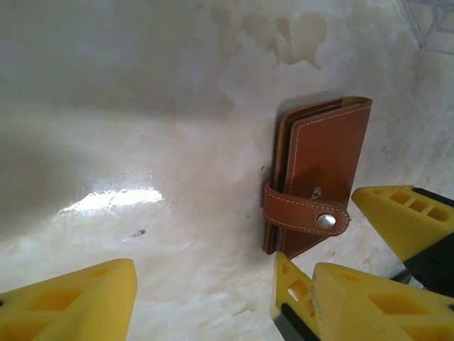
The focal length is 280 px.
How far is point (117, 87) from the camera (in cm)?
10.2
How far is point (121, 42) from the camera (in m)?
0.097
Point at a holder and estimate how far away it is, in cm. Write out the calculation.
Pixel: (323, 170)
Edges: (296, 256), (325, 101)
Span in the image = sqrt((325 - 296)^2 + (256 - 101)^2) = 158 px
Physical span ≈ 10.7 cm
Distance from the camera = focal length * physical span / span in the image = 280 * 10.7 / 158 = 19.0 cm
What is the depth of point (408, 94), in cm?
23.8
